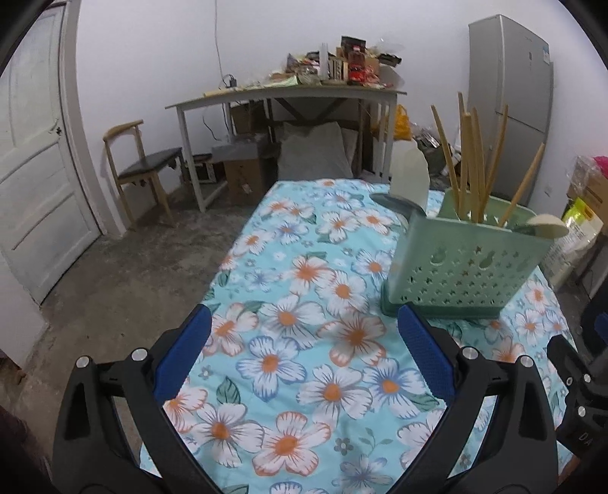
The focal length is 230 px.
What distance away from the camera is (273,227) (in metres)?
0.386

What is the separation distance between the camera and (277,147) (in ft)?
4.562

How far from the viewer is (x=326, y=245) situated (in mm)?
335

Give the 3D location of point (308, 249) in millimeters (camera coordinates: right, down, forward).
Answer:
(4, 10, 328)

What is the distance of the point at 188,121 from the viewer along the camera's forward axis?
1.629 meters

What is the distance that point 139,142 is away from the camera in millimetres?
1247

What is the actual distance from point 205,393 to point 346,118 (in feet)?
6.408

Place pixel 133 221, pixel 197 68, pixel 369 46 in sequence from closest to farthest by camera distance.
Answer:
pixel 133 221
pixel 369 46
pixel 197 68

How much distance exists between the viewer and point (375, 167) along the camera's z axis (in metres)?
1.667

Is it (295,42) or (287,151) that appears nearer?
(287,151)

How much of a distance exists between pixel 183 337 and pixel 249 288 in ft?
0.672

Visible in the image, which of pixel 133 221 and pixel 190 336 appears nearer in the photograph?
pixel 190 336

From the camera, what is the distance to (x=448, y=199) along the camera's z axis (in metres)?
0.212

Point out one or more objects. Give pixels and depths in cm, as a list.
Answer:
- cluttered desk (289, 95): 87.9 cm
- holder (467, 274): 19.6 cm
- wooden chair (141, 171): 106.0 cm

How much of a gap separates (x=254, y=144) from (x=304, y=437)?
4.384ft

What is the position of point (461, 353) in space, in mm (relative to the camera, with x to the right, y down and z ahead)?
(57, 40, 63)

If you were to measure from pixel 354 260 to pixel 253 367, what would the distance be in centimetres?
18.6

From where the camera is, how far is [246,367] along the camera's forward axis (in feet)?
0.648
